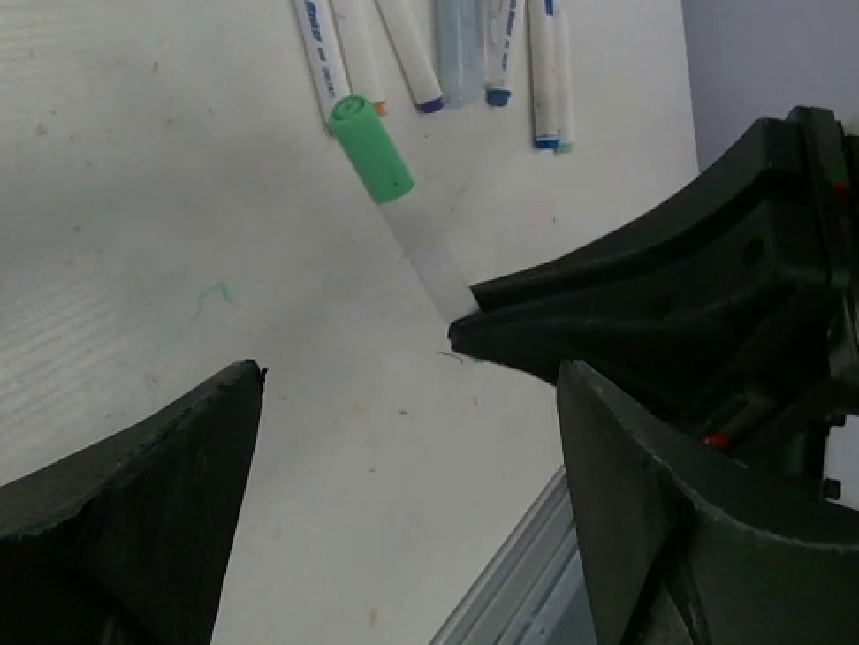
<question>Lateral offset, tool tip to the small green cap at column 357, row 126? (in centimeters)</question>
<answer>left by 1.5</answer>
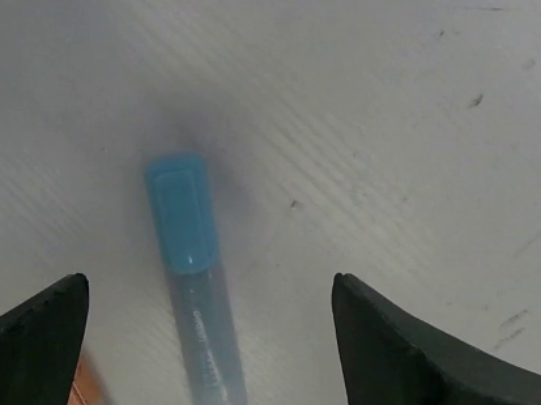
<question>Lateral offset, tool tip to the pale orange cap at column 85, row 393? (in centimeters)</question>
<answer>left by 5.6</answer>
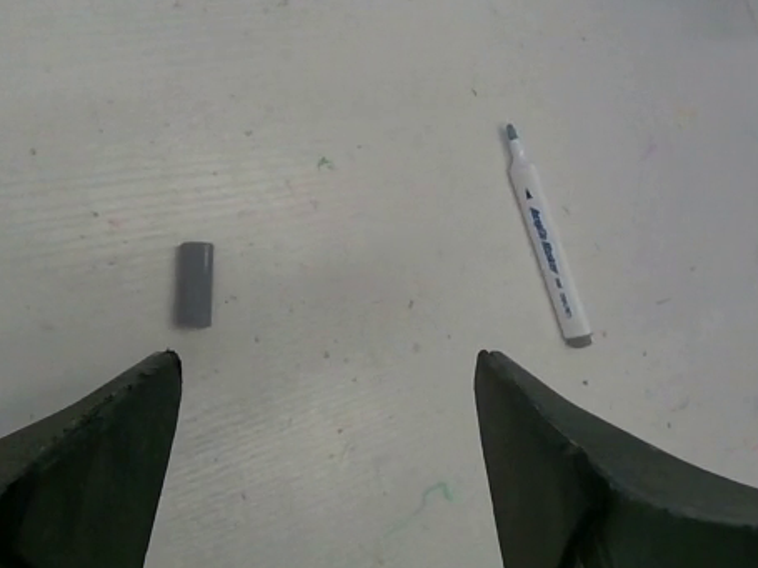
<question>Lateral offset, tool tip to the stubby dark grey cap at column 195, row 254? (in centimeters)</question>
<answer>left by 5.2</answer>
